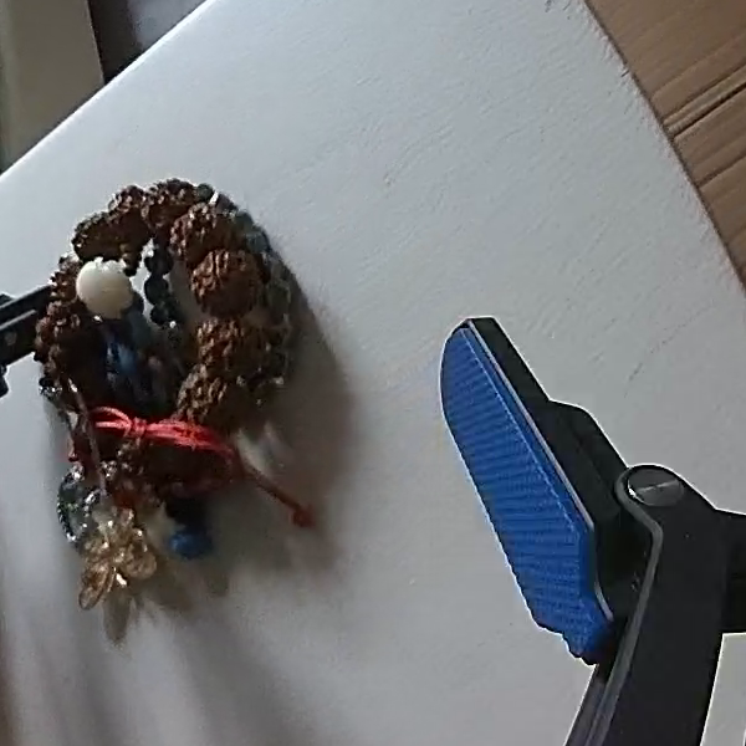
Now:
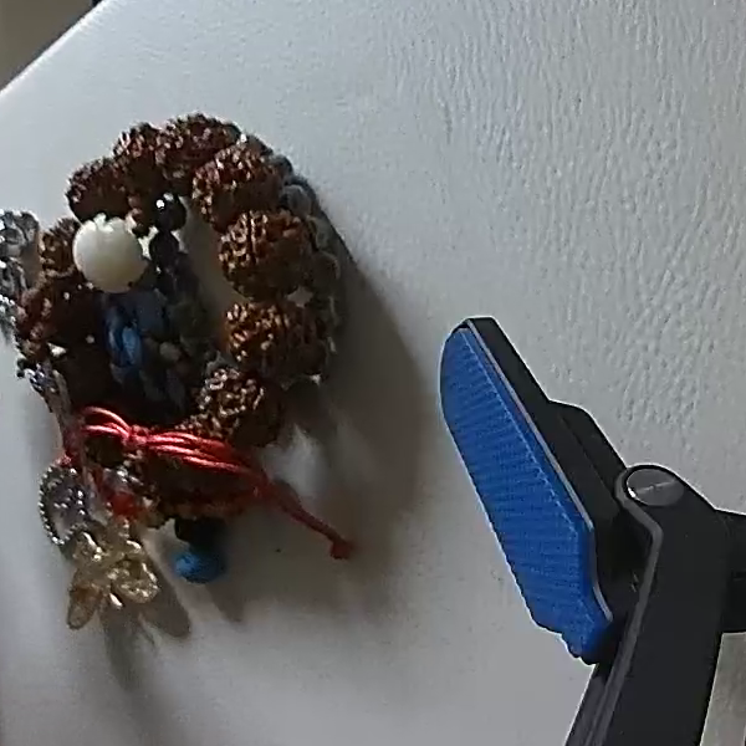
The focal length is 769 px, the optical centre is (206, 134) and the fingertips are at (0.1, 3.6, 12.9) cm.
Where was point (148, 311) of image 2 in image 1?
[138, 331]
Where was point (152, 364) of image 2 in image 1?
[141, 373]
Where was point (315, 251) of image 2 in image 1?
[268, 280]
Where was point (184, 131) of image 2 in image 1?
[164, 191]
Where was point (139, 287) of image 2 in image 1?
[130, 313]
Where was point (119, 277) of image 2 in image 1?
[113, 305]
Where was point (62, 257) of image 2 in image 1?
[68, 291]
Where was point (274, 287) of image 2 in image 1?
[234, 307]
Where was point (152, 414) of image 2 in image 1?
[142, 411]
